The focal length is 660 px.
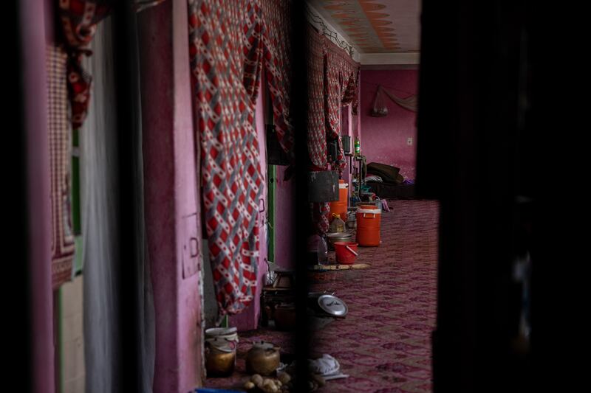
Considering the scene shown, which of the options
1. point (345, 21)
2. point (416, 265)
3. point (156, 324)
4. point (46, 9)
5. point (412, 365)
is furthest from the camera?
point (345, 21)

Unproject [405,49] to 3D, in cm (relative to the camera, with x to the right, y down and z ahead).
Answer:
(214, -288, 1284)

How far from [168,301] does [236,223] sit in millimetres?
745

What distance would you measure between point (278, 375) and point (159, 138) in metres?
1.47

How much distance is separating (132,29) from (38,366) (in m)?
1.54

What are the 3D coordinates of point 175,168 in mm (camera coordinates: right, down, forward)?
(-580, -136, 3186)

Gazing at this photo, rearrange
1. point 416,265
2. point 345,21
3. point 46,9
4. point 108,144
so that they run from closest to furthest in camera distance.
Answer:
1. point 46,9
2. point 108,144
3. point 416,265
4. point 345,21

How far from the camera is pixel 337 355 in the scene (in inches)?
165

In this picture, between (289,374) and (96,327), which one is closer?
(96,327)

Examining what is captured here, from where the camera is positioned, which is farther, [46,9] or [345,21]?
[345,21]

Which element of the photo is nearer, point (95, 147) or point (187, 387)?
point (95, 147)

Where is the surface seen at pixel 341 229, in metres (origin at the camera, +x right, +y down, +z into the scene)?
(0.57, 0.41, 8.09)

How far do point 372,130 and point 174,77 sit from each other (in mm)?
11611

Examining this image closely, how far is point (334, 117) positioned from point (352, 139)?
4.02 meters

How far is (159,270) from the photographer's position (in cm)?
322

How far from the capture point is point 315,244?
23.0 ft

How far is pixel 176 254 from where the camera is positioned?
10.6 ft

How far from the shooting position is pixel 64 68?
229 cm

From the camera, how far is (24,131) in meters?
2.16

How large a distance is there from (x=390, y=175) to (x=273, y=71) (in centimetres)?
913

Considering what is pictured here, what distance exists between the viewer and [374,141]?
14547 millimetres

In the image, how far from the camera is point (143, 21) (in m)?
3.13

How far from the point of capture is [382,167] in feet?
45.6
